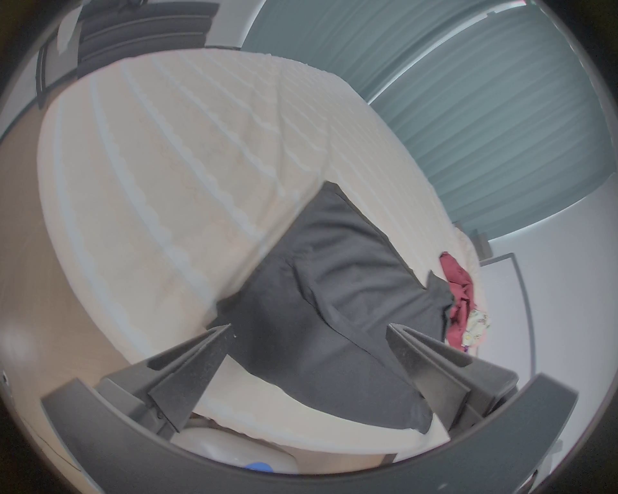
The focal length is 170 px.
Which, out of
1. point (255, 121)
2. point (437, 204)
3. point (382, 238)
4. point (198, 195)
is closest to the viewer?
point (198, 195)

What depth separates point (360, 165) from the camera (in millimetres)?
393

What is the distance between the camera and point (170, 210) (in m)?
0.136

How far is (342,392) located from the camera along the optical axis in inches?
6.65

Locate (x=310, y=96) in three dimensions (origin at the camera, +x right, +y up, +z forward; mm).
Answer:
(8, 460, 406)

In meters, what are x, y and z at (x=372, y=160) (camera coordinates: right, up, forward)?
(0.199, 0.266, 0.461)

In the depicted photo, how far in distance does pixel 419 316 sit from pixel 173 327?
447mm

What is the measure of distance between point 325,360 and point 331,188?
0.814 feet

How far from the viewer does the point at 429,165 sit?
3.871ft

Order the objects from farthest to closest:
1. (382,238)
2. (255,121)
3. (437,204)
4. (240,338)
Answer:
(437,204) → (382,238) → (255,121) → (240,338)

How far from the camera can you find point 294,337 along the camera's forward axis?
16.1 centimetres

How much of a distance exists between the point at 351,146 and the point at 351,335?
447 millimetres

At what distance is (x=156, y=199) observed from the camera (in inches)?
5.11

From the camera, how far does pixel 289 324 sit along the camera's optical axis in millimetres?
164

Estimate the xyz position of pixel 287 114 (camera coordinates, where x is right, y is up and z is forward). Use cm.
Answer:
(-4.5, 28.3, 29.8)

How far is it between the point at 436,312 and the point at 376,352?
0.313m

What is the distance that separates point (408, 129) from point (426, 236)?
1149 millimetres

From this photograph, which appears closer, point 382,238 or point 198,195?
point 198,195

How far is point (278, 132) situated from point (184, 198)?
0.197m

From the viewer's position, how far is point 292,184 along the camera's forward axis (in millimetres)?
237

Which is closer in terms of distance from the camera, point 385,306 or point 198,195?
point 198,195

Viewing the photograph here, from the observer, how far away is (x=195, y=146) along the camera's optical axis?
16.9cm
